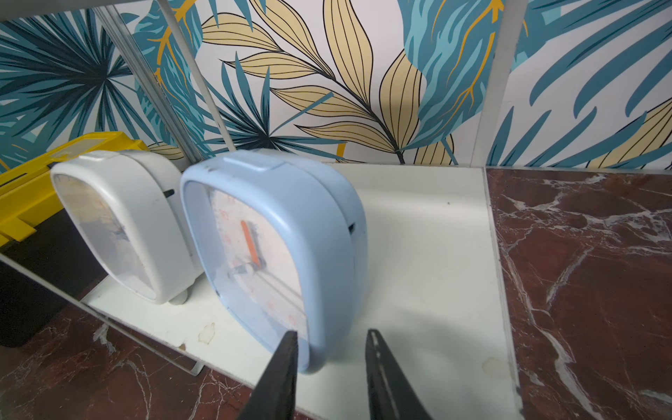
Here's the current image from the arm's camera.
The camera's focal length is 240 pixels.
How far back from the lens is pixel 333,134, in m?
0.573
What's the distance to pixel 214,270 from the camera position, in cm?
14.5
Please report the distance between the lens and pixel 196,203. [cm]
12.2
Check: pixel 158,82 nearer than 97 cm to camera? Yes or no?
yes
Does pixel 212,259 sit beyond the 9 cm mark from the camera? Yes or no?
yes
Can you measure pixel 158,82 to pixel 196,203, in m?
0.748
